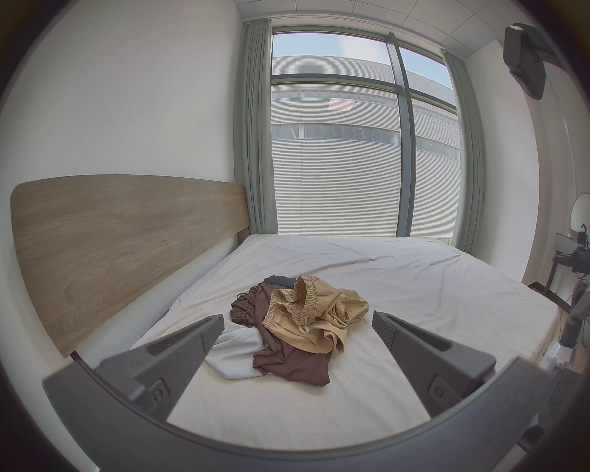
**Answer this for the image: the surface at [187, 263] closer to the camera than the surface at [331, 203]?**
yes

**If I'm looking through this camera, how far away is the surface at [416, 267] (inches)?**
Roughly 31 inches.

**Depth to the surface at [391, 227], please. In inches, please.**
Roughly 62 inches from the viewpoint.

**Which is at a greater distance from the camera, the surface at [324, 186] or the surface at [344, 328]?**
The surface at [324, 186].

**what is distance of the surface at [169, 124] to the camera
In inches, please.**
Roughly 21 inches from the viewpoint.

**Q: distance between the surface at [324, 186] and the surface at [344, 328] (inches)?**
That's roughly 53 inches.

